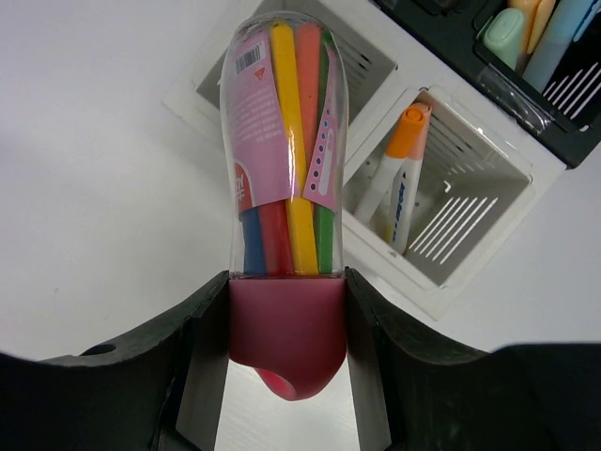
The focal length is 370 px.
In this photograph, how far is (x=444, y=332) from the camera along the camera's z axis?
13.05 inches

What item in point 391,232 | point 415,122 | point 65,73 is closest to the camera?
point 415,122

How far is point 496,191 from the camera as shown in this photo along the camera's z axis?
0.713 feet

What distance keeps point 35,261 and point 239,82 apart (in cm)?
30.9

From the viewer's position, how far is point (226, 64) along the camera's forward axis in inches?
5.43

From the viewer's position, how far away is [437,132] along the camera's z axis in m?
0.224

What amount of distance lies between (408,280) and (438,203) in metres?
0.116

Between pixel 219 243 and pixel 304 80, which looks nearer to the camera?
pixel 304 80

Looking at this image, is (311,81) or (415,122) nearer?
(311,81)

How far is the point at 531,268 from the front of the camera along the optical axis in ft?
1.070

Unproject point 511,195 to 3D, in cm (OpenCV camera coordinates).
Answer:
(11.3, -1.7, 19.9)

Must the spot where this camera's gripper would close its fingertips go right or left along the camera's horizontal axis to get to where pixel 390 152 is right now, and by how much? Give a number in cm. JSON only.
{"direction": "right", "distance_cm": 5.5}

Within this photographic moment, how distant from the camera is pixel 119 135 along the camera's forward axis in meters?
0.321

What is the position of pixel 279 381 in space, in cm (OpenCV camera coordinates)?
(-0.7, 4.9, 11.9)

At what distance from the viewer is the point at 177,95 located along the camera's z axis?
0.193m

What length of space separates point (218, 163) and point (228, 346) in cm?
22.4

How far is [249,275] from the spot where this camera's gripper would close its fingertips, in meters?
0.027

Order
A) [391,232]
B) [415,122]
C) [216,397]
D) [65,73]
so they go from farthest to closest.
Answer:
[65,73], [391,232], [415,122], [216,397]

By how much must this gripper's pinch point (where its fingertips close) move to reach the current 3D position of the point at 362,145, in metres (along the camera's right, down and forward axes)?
(0.036, -0.062, 0.044)

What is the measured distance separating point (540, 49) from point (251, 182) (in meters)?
0.196

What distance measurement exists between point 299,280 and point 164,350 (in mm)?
51

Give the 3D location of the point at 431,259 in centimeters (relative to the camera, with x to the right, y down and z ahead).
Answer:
(8.0, 2.0, 22.9)

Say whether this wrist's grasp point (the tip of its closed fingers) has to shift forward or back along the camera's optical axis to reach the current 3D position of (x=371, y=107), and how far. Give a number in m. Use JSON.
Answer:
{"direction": "forward", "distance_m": 0.043}

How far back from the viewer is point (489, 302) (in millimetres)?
329

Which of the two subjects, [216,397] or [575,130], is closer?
[216,397]

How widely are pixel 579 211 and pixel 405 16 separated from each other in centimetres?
25.1

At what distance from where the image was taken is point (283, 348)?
0.116m
